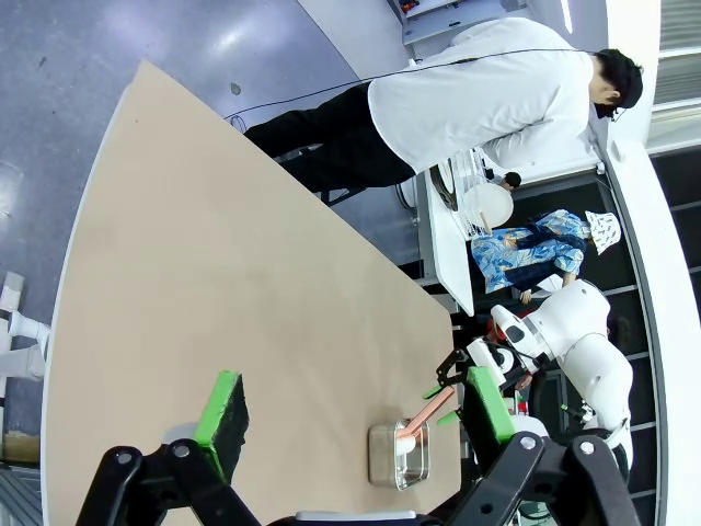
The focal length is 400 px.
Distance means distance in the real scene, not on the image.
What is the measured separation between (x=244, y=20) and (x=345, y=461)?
90.97 inches

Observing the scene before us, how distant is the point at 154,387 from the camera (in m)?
0.314

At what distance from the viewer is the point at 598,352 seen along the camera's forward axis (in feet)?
1.726

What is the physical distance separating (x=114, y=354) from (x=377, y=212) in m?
2.975

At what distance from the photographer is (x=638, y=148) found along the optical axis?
12.861 ft

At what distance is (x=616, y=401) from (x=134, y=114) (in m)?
0.710

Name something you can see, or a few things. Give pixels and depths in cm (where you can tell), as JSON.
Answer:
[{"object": "white side table", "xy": [449, 263], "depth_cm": 149.6}, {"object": "white plate", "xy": [486, 205]}]

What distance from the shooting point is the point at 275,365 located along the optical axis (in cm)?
47.2

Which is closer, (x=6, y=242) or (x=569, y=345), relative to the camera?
(x=569, y=345)

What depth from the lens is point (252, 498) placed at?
1.243 feet

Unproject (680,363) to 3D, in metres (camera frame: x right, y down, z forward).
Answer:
(3.416, 0.971, 3.001)

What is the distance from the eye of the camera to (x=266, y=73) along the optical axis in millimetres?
2072

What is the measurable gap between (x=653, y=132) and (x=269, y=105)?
4584 millimetres

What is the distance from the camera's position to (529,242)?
2014 millimetres

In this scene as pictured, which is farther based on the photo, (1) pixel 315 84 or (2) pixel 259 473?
(1) pixel 315 84

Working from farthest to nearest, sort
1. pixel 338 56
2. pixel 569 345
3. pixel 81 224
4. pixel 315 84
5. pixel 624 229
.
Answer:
pixel 624 229, pixel 338 56, pixel 315 84, pixel 569 345, pixel 81 224

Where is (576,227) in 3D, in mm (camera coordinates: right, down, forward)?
(1218, -224, 1894)

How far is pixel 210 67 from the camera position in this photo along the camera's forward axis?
164.0 cm
